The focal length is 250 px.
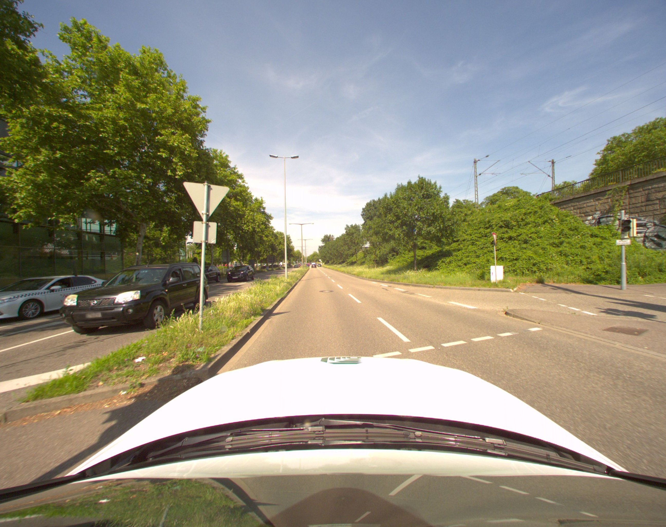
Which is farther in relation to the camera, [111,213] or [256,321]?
[111,213]

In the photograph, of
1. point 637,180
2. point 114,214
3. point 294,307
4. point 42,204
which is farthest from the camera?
point 114,214

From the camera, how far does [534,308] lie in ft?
22.7

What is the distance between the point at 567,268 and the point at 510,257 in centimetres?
312

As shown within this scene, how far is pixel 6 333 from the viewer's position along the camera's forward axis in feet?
20.8

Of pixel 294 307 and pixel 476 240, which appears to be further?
pixel 476 240

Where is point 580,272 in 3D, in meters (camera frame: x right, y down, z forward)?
(13.44, 0.59, 13.78)

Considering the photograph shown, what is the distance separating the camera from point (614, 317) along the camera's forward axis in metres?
6.13

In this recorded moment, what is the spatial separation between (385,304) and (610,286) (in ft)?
39.0

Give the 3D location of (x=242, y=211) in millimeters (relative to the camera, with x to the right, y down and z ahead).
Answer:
(-12705, -6603, 33155)

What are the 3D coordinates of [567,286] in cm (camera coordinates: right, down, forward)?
(1139, 120, 1237)

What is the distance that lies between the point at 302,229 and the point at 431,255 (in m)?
33.4

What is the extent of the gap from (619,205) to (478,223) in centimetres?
943

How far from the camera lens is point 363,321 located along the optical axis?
6.26m

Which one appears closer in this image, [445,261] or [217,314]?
[217,314]

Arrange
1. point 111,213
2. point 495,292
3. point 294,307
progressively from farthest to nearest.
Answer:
point 111,213 → point 495,292 → point 294,307

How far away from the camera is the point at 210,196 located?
5.05 metres

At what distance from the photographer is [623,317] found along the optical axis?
6.19 m

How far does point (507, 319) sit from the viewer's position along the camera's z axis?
6.11 meters

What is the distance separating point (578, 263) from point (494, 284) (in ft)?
20.3

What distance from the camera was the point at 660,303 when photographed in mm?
7922

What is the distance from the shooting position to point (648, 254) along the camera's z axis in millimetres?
13891

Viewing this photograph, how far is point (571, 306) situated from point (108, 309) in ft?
41.1
